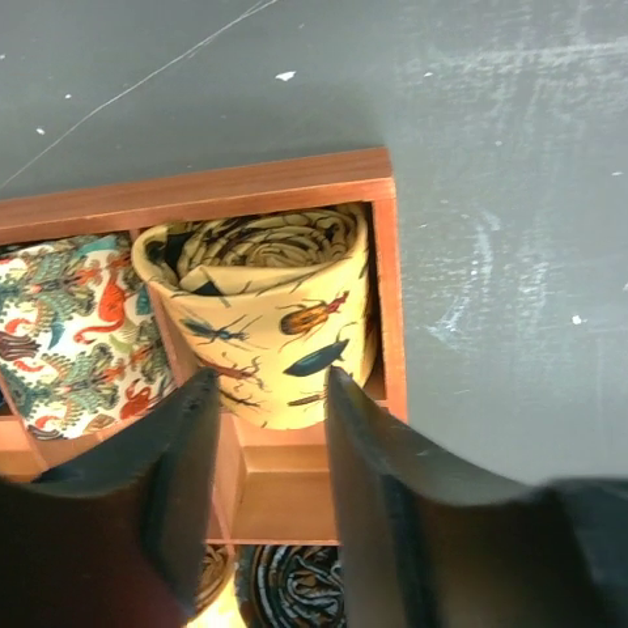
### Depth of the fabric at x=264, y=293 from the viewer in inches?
6.2 inches

